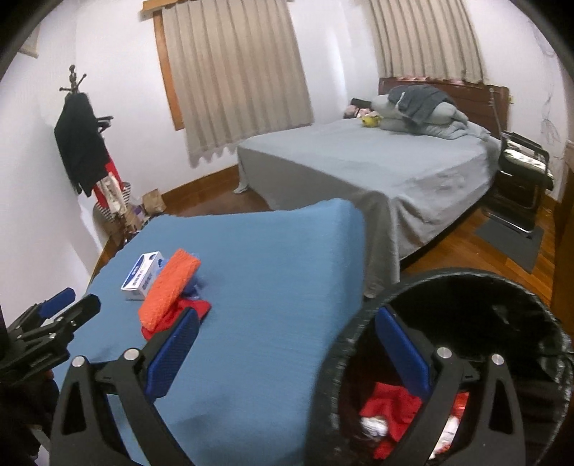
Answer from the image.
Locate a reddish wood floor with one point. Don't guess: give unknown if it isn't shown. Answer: (x=466, y=251)
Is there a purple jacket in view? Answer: no
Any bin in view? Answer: yes
